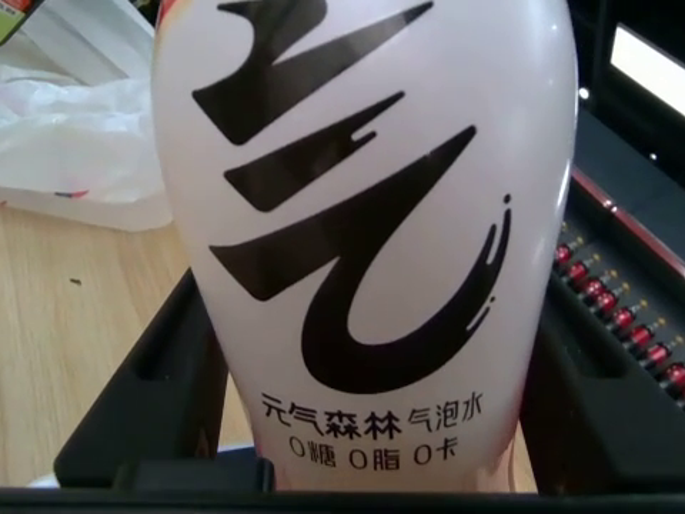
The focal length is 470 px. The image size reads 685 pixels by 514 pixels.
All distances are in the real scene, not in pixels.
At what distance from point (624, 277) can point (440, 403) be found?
6.037 ft

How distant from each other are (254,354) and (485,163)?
47mm

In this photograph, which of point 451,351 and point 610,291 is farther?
point 610,291

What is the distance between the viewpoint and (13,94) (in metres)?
0.265

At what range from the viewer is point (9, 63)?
0.307m

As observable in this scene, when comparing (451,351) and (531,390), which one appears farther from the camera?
(531,390)

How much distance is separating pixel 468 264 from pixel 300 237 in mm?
24

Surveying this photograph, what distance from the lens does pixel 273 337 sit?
0.074 m

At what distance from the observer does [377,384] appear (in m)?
0.074

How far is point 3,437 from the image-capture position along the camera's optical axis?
143mm

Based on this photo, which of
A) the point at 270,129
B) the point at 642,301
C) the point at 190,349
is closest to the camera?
the point at 270,129

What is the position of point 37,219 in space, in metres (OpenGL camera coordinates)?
(-0.151, 0.019, -0.227)

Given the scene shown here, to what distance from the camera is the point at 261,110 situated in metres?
0.060

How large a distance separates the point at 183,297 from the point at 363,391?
0.151 ft

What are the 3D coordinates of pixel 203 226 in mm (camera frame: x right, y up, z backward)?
(-21, 5, -71)

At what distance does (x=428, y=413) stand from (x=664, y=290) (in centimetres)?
185.0

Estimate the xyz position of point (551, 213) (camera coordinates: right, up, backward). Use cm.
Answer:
(3.1, 0.6, -7.0)

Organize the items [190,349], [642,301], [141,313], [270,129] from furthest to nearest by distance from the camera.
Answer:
1. [642,301]
2. [141,313]
3. [190,349]
4. [270,129]

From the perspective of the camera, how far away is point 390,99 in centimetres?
5.8

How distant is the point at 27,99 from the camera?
26.6 cm

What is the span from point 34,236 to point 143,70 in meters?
0.200

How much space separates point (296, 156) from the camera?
6.1 cm

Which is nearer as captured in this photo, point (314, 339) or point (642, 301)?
point (314, 339)
